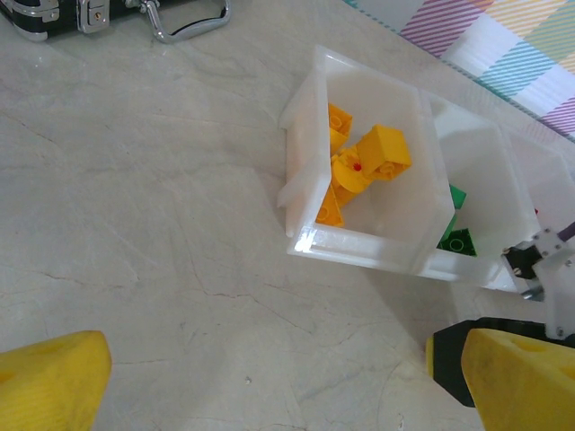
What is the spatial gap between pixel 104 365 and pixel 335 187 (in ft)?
0.85

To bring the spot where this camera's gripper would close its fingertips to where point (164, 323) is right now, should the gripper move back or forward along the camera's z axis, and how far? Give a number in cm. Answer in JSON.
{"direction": "forward", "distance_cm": 14.6}

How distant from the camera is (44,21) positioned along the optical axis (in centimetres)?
26.2

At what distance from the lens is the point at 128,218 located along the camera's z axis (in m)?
0.26

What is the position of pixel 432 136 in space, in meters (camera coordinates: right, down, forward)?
(0.141, -0.076, 0.329)

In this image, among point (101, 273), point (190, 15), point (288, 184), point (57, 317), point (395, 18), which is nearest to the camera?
point (57, 317)

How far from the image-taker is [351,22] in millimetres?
509

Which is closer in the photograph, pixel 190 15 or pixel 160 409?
pixel 160 409

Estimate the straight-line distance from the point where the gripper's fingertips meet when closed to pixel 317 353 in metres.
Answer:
0.20

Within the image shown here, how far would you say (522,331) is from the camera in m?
0.23

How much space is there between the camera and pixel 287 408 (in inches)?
9.89

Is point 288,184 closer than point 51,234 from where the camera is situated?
No

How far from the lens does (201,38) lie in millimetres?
364

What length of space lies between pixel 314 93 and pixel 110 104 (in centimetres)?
16.9

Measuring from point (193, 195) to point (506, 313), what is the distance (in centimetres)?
36.6

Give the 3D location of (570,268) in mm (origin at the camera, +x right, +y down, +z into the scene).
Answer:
(201, 36, 243)

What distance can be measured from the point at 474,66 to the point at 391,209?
1.453ft

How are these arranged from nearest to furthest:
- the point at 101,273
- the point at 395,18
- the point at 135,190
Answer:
the point at 101,273 < the point at 135,190 < the point at 395,18

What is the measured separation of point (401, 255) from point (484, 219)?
0.14 meters

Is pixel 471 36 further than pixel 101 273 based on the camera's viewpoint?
Yes

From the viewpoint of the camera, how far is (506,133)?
1.295 feet

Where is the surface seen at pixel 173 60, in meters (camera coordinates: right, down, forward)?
(-0.104, -0.149, 0.335)

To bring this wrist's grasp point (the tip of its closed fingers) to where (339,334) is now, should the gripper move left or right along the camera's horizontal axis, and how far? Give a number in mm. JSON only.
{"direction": "right", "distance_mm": 46}

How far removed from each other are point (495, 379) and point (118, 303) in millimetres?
219

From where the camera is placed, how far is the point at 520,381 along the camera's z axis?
7.2cm

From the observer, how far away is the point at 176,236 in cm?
26.7

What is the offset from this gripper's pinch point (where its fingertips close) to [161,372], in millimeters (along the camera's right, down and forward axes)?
(-79, 65, 133)
